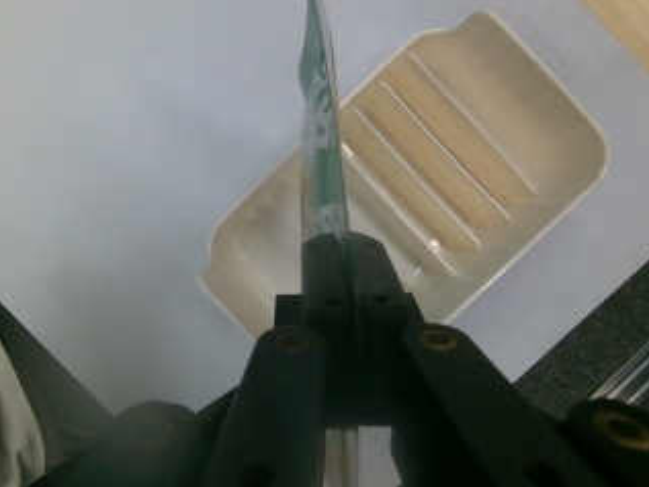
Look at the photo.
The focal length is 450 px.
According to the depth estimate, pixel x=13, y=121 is thirty-four centimetres from the camera.
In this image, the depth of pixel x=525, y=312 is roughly thirty-seven centimetres.
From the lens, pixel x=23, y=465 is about forty-eight centimetres away.
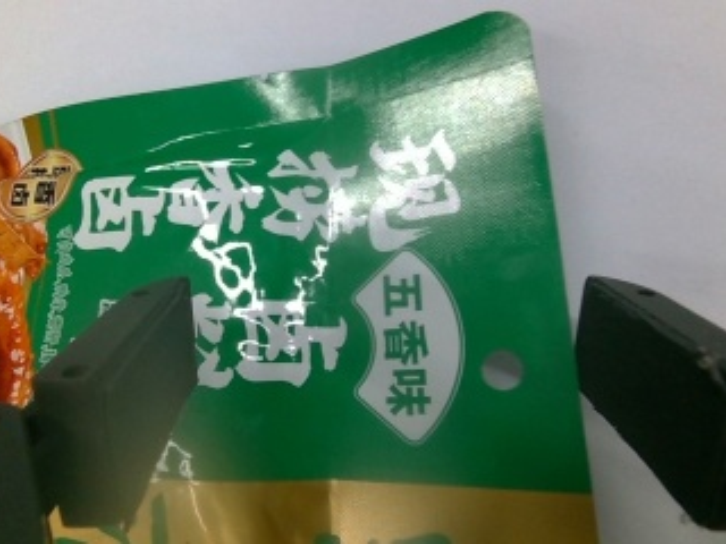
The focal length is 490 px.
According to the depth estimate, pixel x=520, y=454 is ten centimetres from the camera.
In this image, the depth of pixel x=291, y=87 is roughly thirteen centimetres.
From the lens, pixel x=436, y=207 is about eleven centimetres away.
